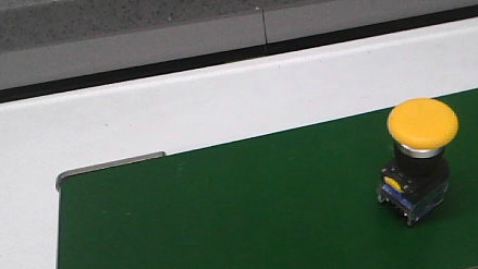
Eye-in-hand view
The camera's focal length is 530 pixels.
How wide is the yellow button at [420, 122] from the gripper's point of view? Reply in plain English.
The yellow button at [420, 122] has a width of 3.7 cm.
